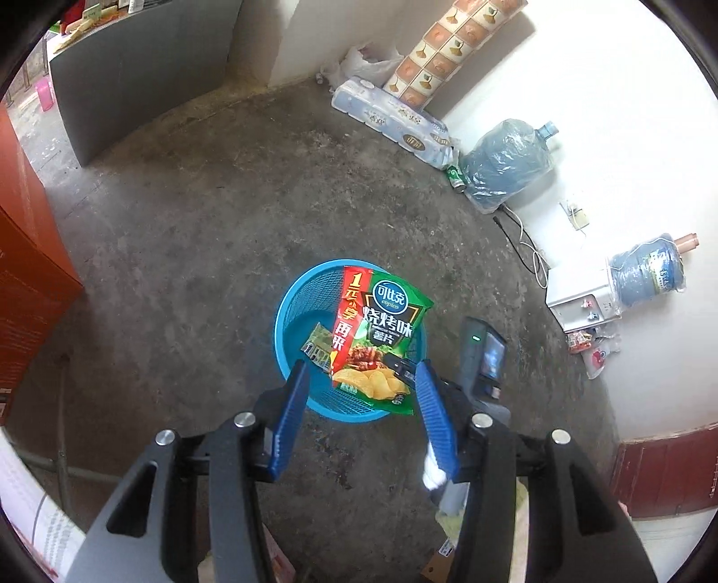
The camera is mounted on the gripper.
how far away is the green can at (456,175) from the camera in this shot
Answer in a sentence.
The green can at (456,175) has a depth from the camera of 947mm.

i need the depth for the white dispenser at (584,296)
Answer in a sentence.
Looking through the camera, the white dispenser at (584,296) is about 931mm away.

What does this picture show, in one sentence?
It shows a gripper with blue fingertips over a blue basket and a bag of chips, in a room with a dark concrete floor and big water bottles by the wall.

Give me the depth of point (397,274). Answer in a sentence.
The distance between the lens and point (397,274) is 751mm.

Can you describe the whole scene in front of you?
I'm looking down at a dark, worn concrete floor, with my two blue-tipped gripper fingers reaching in from the bottom. A green and red bag of chips is at a blue plastic basket between them. Along the pale wall are large water bottles, one of them on a white dispenser, and a wrapped pack near a patterned column.

Which is the far one, point (566,416) or point (219,265)? Answer in a sentence.
Of point (566,416) and point (219,265), the camera is farther from point (566,416).

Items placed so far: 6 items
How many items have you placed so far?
6 items

